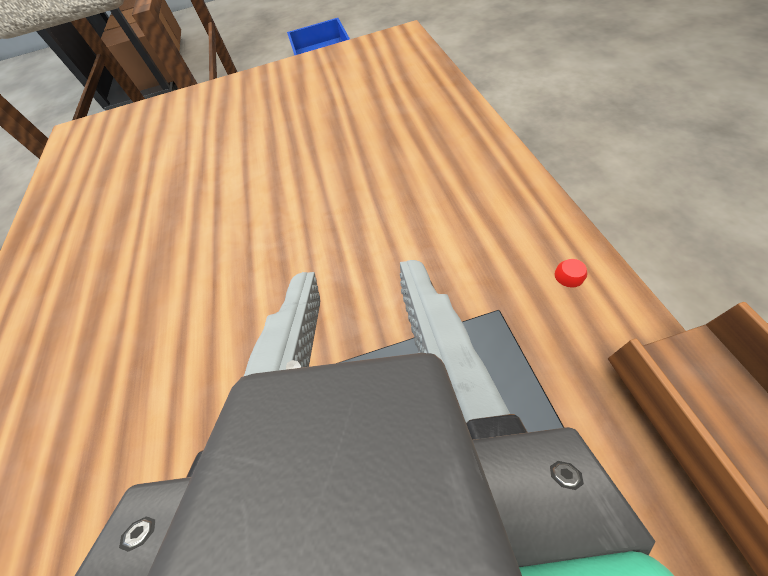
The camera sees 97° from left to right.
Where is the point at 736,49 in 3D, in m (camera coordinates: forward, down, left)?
(1.958, -1.373, -2.029)

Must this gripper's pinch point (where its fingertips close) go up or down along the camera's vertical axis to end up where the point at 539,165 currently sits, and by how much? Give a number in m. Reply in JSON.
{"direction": "up", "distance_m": 0.206}

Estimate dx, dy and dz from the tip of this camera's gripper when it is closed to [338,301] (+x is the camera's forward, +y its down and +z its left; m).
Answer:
(0.325, 0.023, 0.054)

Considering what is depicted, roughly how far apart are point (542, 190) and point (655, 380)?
33.6cm

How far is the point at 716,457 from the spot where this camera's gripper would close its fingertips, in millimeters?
340

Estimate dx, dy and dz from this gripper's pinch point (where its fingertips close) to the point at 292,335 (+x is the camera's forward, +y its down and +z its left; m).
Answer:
(-0.052, 0.019, 0.019)

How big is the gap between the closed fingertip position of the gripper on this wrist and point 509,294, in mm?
347

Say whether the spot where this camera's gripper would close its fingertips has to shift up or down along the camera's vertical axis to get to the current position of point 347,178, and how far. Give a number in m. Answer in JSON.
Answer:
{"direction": "up", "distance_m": 0.199}

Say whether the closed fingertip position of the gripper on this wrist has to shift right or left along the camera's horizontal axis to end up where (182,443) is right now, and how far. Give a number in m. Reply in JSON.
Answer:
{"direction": "left", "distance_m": 0.235}

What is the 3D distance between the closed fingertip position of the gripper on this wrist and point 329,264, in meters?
0.371

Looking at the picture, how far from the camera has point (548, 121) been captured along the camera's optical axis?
6.074ft

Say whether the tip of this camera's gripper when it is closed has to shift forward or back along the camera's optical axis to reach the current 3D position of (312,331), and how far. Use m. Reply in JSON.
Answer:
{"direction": "back", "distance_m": 0.029}

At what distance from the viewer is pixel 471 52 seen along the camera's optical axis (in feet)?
7.631

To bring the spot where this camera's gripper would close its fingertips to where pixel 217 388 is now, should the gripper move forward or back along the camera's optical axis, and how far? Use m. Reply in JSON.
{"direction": "forward", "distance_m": 0.280}

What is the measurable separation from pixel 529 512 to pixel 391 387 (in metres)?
0.029

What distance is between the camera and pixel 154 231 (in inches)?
24.55

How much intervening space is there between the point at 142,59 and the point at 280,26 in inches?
46.70

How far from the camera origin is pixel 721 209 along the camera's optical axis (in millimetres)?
1419

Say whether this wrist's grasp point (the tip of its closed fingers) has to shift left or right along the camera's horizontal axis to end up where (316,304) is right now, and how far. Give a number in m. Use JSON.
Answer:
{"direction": "left", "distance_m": 0.018}

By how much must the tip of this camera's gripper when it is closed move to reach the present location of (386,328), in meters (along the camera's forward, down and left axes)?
(0.293, 0.058, -0.016)
